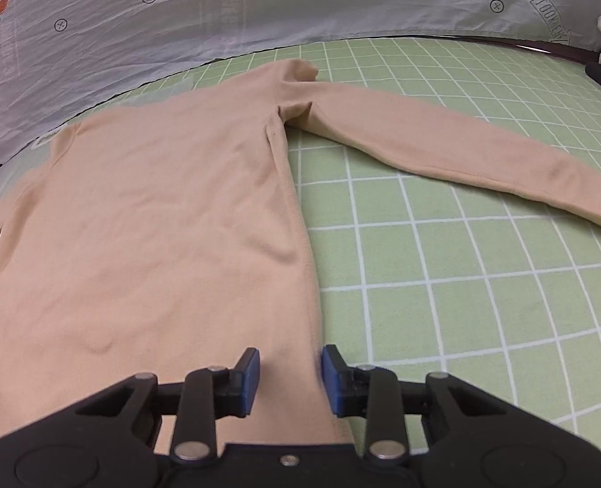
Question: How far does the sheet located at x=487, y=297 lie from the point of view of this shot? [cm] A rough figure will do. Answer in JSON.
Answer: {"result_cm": 17}

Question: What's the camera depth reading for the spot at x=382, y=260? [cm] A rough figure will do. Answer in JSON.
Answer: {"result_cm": 20}

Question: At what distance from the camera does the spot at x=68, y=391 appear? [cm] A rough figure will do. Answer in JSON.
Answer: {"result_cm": 16}

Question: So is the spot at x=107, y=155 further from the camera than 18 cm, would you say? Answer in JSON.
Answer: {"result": true}

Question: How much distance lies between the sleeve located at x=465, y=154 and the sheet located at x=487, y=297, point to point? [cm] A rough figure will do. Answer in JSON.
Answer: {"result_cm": 14}

